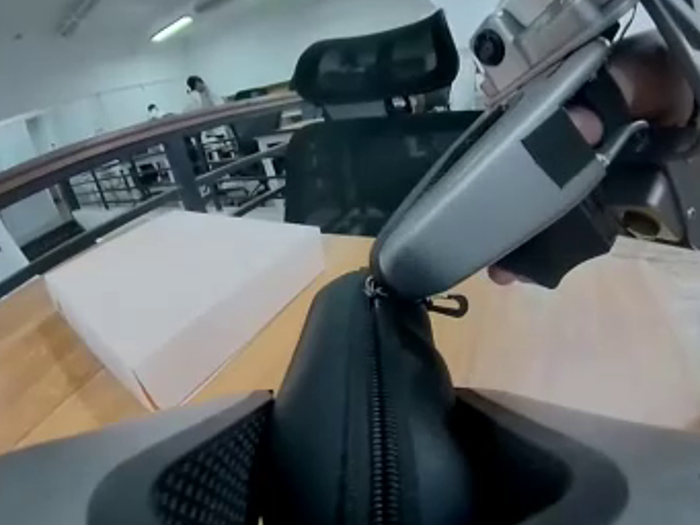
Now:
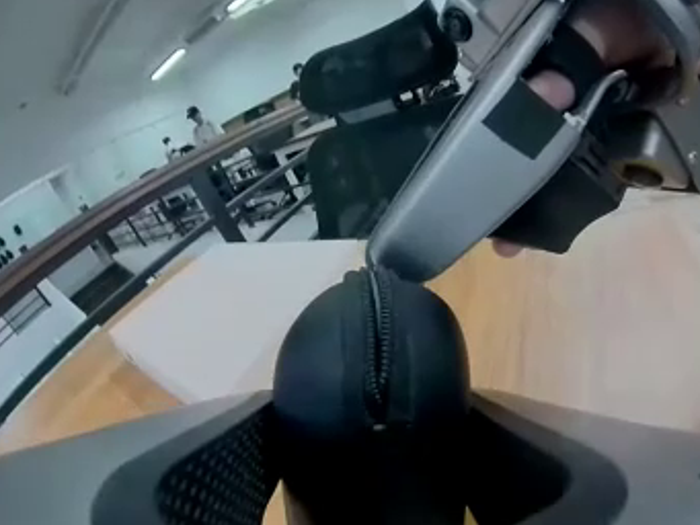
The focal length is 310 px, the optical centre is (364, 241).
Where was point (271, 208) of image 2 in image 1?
[243, 195]
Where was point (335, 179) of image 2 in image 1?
[312, 178]
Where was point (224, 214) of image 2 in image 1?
[194, 188]
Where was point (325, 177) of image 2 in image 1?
[302, 173]
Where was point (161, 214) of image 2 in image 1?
[130, 178]
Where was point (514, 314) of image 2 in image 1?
[467, 331]
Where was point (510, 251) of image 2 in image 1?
moved
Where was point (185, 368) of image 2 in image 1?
[113, 327]
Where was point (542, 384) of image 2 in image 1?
hidden
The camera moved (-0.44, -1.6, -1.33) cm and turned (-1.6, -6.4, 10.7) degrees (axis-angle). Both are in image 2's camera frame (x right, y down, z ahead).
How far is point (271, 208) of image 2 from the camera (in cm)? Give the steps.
Same point in image 1: (243, 195)
Lens distortion: small
With the camera's turn undone = (243, 195) rotated by (1.6, 6.4, -10.7) degrees = (274, 207)
Parallax in x = 274 - 271 = 3 px, too small to triangulate
Estimated depth: about 332.2 cm
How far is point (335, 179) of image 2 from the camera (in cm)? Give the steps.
Same point in image 1: (312, 178)
Lens distortion: small
With the camera's turn undone = (312, 178) rotated by (1.6, 6.4, -10.7) degrees = (335, 177)
Parallax in y = 177 - 179 = -2 px, too small to triangulate
Estimated depth: about 72.4 cm
